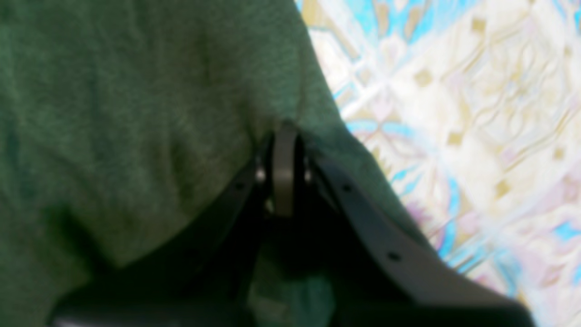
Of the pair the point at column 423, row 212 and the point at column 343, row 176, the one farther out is the point at column 423, row 212.
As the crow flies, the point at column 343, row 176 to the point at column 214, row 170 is 2.3 inches.
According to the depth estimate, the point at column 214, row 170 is 4.5 inches from the camera.
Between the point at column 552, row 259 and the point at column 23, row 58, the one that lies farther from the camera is the point at column 552, row 259.
